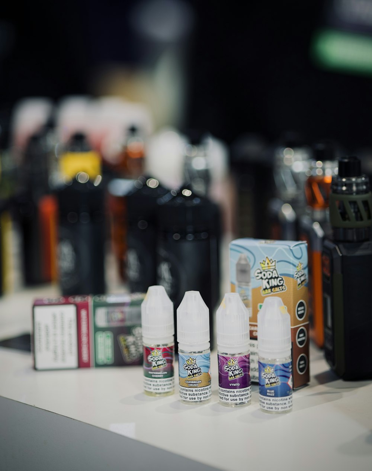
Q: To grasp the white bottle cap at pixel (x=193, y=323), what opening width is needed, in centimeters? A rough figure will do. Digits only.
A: 2
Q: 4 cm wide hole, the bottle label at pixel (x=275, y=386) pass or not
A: Yep.
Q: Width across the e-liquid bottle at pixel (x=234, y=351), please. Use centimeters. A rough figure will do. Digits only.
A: 2
